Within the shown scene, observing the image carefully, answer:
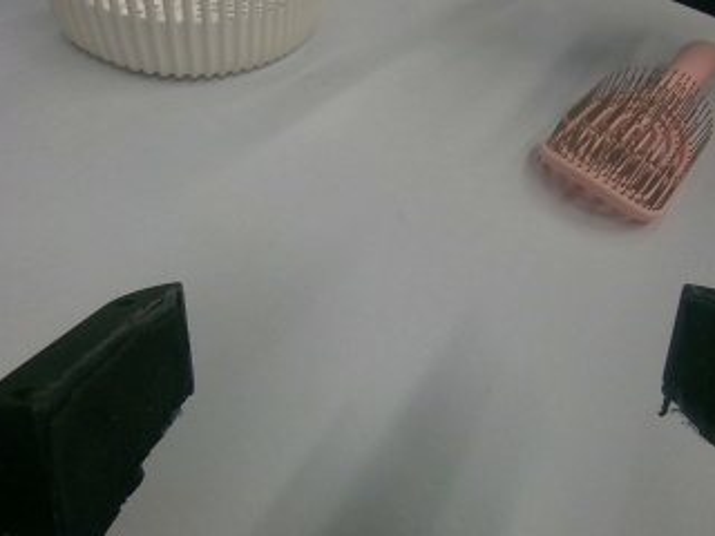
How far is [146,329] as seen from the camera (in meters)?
0.077

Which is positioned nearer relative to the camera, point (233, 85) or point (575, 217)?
point (575, 217)

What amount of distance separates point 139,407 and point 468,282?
150 mm

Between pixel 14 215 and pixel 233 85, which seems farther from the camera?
pixel 233 85

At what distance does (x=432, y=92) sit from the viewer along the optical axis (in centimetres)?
29.3

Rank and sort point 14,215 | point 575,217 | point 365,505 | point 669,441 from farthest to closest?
point 575,217, point 14,215, point 669,441, point 365,505

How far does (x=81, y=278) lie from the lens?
0.177m

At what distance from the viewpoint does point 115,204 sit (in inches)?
7.88

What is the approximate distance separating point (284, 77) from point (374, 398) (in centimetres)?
19.6

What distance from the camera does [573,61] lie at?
0.351 m

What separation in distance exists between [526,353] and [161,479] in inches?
5.15

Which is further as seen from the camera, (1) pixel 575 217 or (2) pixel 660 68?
(2) pixel 660 68

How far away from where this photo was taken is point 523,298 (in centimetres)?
20.1

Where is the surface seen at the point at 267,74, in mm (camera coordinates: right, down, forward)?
(-50, -109, 276)

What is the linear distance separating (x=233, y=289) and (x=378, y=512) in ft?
0.303

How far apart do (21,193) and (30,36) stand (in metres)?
0.119

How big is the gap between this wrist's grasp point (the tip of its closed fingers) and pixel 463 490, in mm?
73

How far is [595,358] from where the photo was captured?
186 millimetres

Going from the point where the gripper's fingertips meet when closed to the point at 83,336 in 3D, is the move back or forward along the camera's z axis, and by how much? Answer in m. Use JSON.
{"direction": "back", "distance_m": 0.042}

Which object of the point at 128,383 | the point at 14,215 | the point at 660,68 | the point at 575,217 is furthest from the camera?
the point at 660,68

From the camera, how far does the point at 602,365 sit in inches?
7.27

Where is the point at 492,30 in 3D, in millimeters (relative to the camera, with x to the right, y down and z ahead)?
(103, -181, 362)

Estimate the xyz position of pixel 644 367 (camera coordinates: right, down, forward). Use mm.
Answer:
(115, 40, 187)

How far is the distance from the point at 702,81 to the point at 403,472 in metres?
0.349

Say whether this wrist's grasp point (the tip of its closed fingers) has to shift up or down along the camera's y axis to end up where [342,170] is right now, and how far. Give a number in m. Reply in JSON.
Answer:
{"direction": "up", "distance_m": 0.054}

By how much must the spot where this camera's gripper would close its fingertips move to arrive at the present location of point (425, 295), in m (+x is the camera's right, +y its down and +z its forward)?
(0.012, 0.004, 0.081)

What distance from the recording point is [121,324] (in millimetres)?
73
